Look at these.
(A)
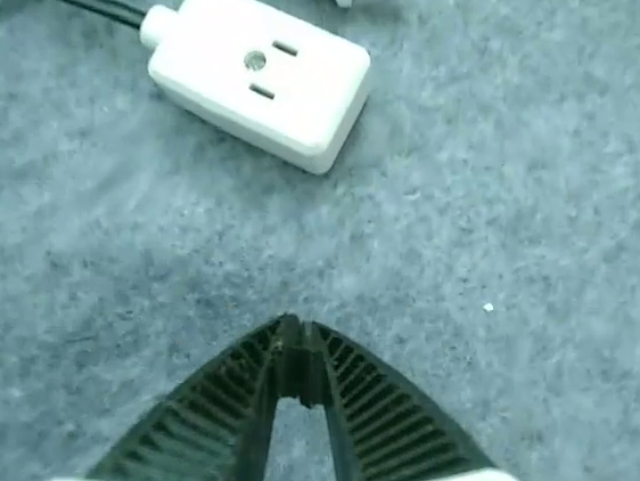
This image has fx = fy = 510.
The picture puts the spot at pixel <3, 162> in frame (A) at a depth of 0.153 meters.
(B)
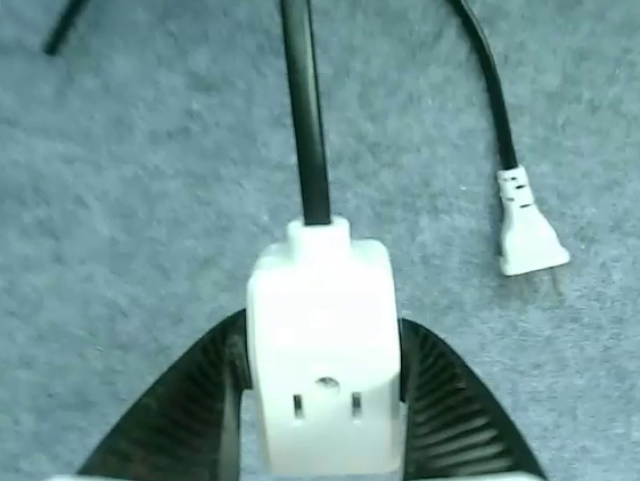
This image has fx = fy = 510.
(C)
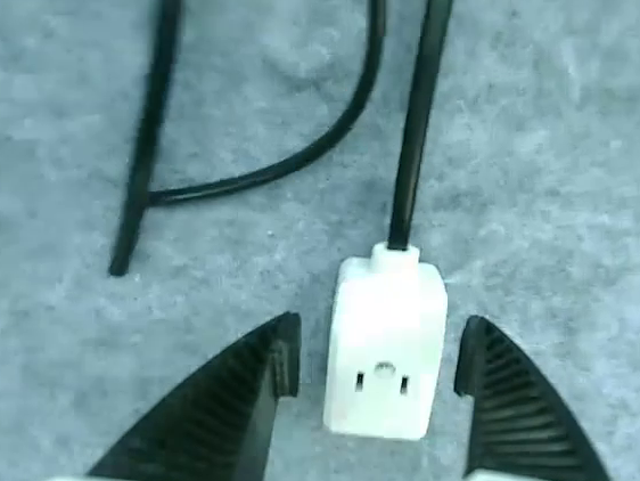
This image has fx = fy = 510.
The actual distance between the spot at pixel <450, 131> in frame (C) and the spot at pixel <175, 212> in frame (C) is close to 0.070 meters.
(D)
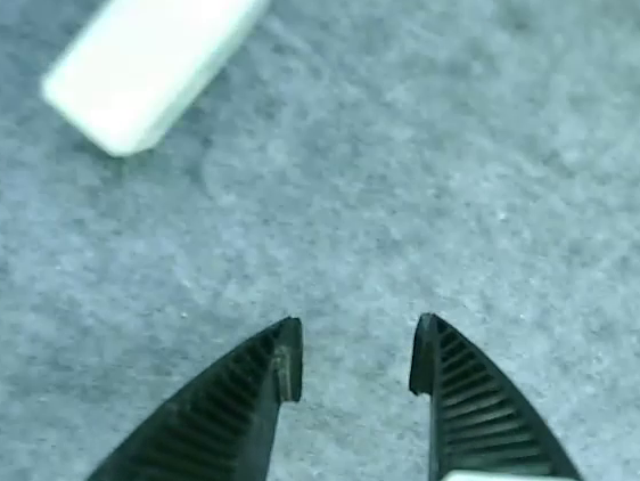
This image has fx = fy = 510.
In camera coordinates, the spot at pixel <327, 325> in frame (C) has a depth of 0.144 meters.
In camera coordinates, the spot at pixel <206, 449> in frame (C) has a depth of 0.087 meters.
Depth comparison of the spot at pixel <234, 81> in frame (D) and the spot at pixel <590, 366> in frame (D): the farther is the spot at pixel <590, 366> in frame (D).
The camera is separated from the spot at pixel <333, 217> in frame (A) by 0.145 meters.
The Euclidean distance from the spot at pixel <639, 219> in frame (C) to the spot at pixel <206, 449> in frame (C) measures 0.112 meters.
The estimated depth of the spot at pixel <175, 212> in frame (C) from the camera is 0.130 meters.
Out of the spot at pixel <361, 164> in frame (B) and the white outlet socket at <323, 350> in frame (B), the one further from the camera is the spot at pixel <361, 164> in frame (B).
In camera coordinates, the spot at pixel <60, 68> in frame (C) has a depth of 0.115 meters.
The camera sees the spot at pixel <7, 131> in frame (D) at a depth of 0.139 meters.
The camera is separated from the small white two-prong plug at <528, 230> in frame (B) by 0.191 meters.
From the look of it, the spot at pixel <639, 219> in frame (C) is 0.124 meters from the camera.
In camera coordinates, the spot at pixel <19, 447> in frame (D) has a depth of 0.162 meters.
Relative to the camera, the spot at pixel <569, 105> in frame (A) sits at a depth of 0.143 meters.
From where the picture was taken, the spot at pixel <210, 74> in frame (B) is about 0.176 meters away.
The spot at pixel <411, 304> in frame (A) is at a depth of 0.142 meters.
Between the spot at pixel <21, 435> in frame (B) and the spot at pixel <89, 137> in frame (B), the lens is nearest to the spot at pixel <89, 137> in frame (B).
